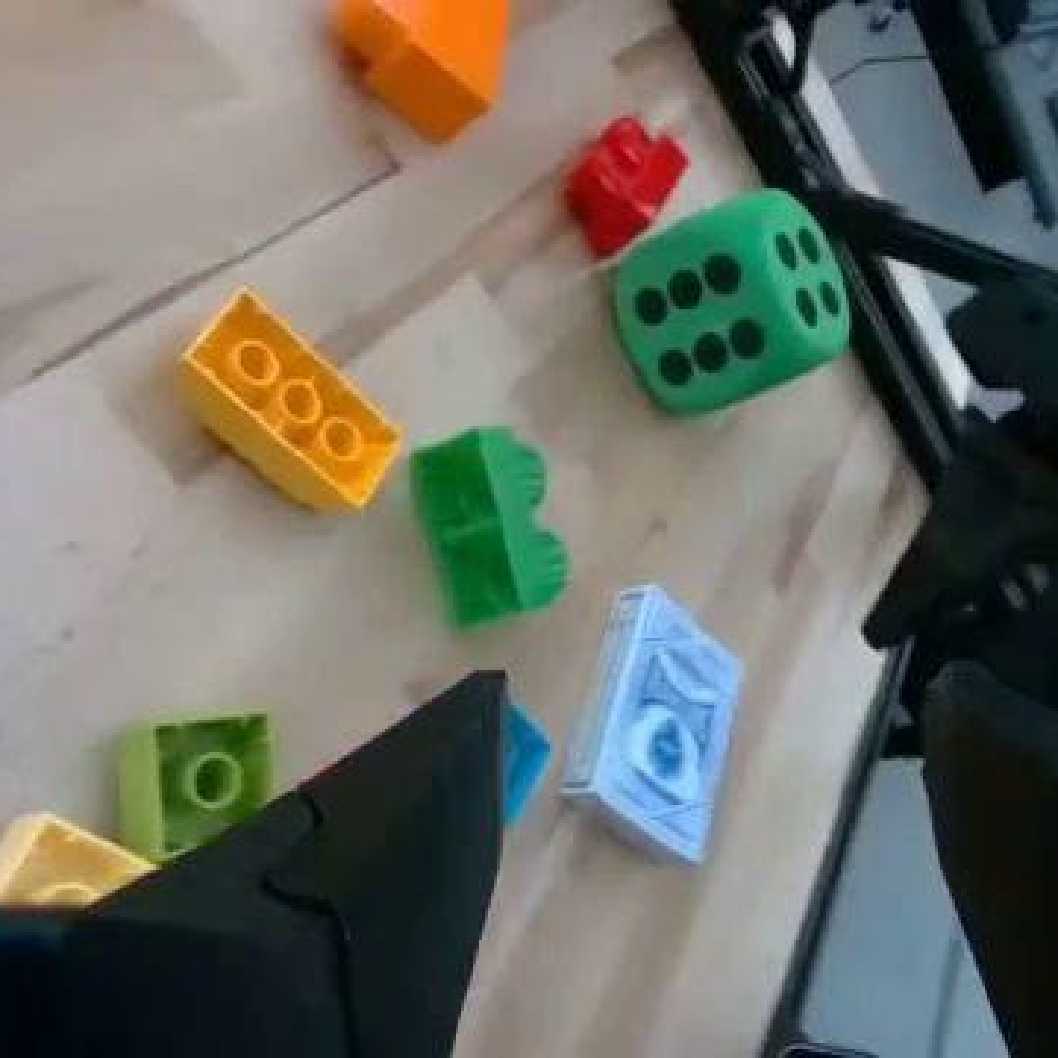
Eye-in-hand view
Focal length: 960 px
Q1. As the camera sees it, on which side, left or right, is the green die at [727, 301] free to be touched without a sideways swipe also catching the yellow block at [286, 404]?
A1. Right.

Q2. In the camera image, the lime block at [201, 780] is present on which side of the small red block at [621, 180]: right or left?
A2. Left.

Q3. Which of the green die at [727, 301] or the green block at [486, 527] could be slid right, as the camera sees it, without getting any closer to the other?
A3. The green die.

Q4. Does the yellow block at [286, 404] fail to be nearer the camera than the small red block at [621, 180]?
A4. No.

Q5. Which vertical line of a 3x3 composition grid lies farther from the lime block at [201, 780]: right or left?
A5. Right.

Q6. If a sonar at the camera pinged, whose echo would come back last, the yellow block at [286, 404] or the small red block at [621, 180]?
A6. The small red block.

